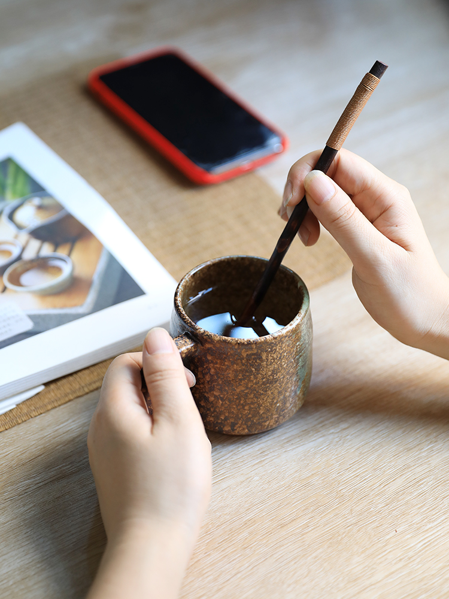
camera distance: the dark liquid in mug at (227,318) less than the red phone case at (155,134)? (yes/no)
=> yes
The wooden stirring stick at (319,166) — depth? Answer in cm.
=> 46 cm
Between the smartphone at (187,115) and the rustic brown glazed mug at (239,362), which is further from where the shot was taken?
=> the smartphone
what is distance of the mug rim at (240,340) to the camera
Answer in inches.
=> 17 in
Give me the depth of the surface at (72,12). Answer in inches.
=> 34 in
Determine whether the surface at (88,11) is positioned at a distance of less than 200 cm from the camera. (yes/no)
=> yes
